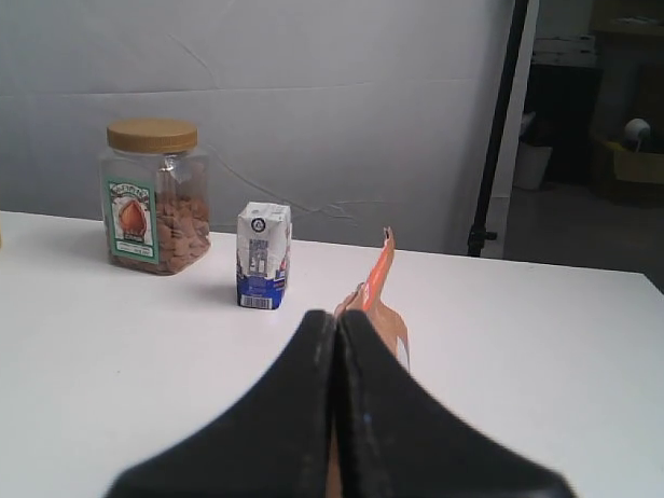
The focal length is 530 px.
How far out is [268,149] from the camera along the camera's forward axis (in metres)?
0.948

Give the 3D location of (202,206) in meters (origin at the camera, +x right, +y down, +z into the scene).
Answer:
(-0.160, -0.053, 0.652)

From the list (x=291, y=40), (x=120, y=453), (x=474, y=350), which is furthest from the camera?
(x=291, y=40)

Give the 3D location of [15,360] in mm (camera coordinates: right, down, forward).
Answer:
(-272, 96, 463)

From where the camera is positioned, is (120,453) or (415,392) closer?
(415,392)

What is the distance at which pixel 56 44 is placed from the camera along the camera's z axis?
89.2cm

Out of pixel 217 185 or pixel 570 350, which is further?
pixel 217 185

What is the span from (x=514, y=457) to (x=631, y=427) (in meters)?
0.452

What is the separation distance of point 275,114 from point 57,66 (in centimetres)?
37.9

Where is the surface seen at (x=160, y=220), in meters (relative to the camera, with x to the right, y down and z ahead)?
(-0.193, -0.032, 0.594)

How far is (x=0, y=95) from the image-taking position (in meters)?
0.921

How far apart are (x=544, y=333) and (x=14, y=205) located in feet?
3.077

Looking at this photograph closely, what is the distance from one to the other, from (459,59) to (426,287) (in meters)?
0.443

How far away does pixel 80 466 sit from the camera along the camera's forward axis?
1.205ft

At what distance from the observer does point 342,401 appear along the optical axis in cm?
9.9

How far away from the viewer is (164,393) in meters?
0.438

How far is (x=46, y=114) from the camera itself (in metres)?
0.935

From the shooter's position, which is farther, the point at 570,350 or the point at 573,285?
the point at 573,285

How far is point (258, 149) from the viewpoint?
94.8 centimetres

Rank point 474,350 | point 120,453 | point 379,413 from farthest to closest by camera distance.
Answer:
point 474,350
point 120,453
point 379,413

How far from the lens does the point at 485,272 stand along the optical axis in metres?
0.685

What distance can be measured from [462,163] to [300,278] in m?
0.453

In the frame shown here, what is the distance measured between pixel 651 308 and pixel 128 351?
0.569m
